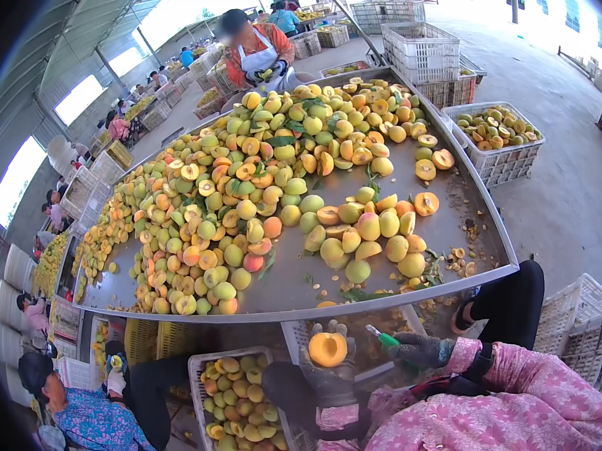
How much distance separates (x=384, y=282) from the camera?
49.0 cm

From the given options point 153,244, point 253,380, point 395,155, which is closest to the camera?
point 253,380

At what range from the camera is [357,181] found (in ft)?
2.31

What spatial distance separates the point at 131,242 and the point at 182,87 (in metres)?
4.22

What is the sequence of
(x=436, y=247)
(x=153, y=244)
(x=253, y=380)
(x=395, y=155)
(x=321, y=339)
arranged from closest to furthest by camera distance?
(x=321, y=339) < (x=436, y=247) < (x=253, y=380) < (x=395, y=155) < (x=153, y=244)

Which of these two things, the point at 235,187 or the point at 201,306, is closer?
the point at 201,306

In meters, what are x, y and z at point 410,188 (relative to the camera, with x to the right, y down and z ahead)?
(0.308, -0.106, 0.596)

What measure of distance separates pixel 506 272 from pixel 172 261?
3.061ft

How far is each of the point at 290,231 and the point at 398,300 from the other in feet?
1.16

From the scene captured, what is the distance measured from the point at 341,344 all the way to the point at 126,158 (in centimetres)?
412.5

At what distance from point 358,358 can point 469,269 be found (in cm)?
39.4

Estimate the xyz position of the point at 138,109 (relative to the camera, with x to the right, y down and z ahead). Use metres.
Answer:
(-3.085, -2.166, 3.114)

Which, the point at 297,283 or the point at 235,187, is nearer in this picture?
the point at 297,283

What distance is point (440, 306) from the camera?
72.7 cm

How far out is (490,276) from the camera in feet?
1.19

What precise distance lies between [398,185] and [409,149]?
0.579 ft

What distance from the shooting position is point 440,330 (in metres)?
0.66

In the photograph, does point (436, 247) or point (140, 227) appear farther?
point (140, 227)

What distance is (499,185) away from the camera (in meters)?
0.87

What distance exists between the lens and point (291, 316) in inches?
18.31

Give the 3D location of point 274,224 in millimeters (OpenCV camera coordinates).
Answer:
(-75, -3, 650)

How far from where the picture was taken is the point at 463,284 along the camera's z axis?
0.38m

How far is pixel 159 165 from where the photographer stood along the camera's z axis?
98.1cm
